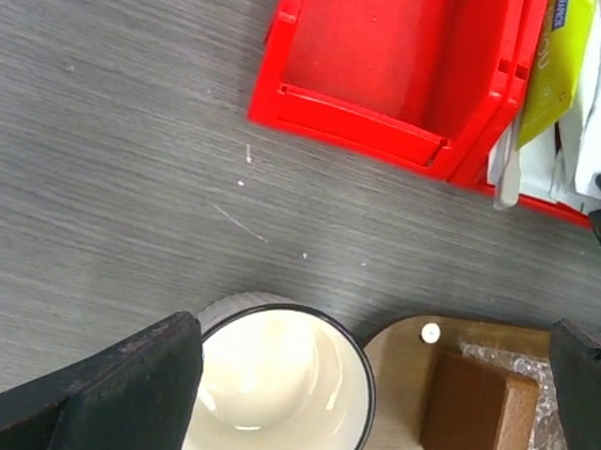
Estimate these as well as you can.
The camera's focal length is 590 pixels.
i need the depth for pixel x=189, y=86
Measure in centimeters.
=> The depth is 34.4 cm.
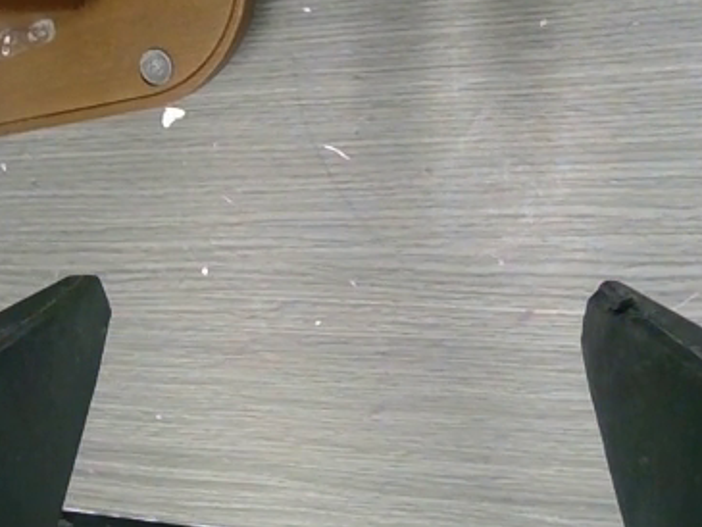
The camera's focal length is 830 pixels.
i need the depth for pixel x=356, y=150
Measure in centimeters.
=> The depth is 29.6 cm.
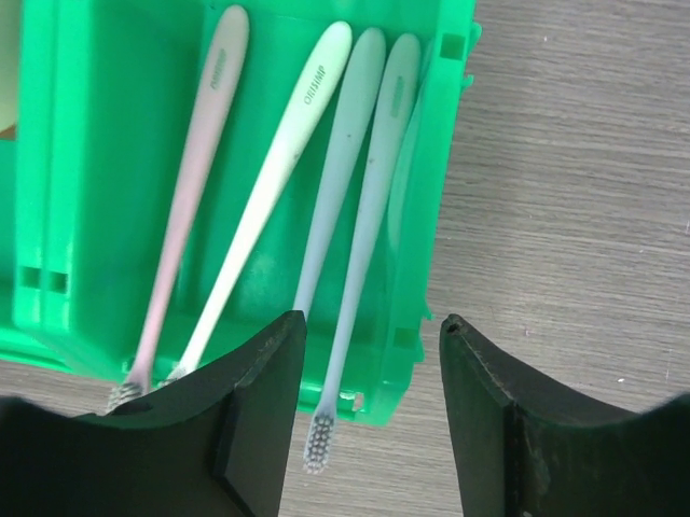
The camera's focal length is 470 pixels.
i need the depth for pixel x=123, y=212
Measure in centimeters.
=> The depth is 17.6 cm.
